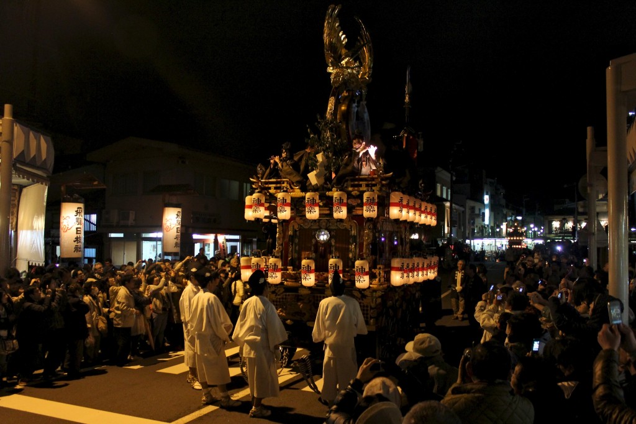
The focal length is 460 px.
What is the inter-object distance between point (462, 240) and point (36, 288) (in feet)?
139

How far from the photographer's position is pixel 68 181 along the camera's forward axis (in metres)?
15.2

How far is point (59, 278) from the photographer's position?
10.0 metres

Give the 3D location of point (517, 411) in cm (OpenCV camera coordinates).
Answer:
(121, 121, 281)

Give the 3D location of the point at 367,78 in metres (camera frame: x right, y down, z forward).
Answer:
(1.28, -3.42, 11.81)

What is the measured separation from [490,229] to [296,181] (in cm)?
5853

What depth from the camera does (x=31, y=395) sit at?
767cm

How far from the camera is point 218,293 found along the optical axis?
1241 cm

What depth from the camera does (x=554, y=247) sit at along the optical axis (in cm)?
4147

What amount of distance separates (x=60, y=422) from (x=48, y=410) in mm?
647

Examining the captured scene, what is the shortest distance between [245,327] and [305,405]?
5.69ft

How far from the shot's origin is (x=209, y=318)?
23.7 feet

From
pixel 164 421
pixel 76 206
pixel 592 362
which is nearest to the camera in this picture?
pixel 592 362

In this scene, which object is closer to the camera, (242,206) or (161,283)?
(161,283)

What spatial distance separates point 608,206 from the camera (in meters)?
6.52

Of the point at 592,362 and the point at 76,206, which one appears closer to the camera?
the point at 592,362

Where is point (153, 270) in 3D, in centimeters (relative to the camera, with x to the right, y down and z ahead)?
(-458, 161, 1284)

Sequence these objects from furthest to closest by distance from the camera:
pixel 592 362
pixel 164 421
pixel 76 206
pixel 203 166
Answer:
pixel 203 166, pixel 76 206, pixel 164 421, pixel 592 362

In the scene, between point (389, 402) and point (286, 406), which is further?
point (286, 406)

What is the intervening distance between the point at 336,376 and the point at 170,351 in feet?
18.5

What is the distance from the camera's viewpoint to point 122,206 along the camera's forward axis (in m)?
26.0

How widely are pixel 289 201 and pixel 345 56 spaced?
163 inches

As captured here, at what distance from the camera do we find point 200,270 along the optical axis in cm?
845
